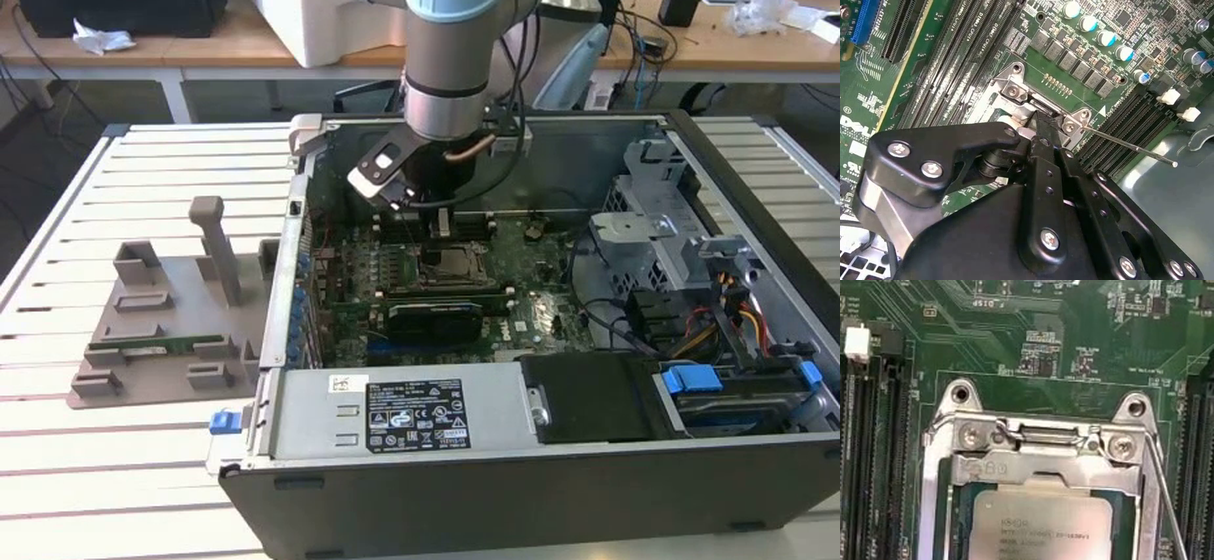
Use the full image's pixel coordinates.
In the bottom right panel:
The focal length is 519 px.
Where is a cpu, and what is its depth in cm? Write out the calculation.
Location: (1036, 541)
Edges: (969, 547), (1110, 557)
Span in pixels = √((1110 - 969)² + (557 - 547)²) = 141 px
Real span ≈ 4.4 cm
Distance = focal length × real span / span in pixels = 519 × 4.4 / 141 = 16.2 cm
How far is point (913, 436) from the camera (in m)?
0.165
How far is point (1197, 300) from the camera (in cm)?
16.5
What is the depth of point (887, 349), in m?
0.145
